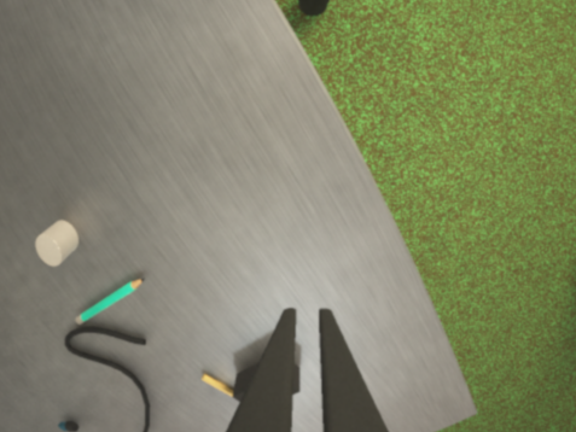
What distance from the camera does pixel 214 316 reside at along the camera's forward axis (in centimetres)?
26.4

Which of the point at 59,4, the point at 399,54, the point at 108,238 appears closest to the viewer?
the point at 59,4

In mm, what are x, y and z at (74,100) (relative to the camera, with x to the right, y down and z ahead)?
(-150, -79, 198)

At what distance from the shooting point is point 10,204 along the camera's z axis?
232mm

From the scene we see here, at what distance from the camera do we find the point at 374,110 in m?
1.046

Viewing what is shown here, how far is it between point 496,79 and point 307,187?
112.5 cm

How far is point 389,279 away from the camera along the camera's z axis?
24.4 centimetres

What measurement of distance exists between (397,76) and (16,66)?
1037mm

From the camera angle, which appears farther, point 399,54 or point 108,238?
point 399,54

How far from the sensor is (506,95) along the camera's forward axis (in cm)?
98.7

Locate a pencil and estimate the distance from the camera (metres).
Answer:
(109,301), 0.255 metres

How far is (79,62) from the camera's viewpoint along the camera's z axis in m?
0.187

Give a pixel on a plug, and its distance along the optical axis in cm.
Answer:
(69, 426), 35.5 cm

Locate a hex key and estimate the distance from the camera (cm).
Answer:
(217, 384), 29.3 cm

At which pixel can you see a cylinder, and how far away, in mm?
(57, 243), 215 mm

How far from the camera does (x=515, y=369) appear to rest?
1550 millimetres

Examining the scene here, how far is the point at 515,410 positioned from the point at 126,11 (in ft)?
8.959

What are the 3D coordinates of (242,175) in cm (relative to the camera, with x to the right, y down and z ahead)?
(-2.9, -2.6, 21.6)

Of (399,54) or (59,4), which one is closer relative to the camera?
(59,4)

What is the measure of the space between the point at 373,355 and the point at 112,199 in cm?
24.6

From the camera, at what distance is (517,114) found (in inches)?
39.69
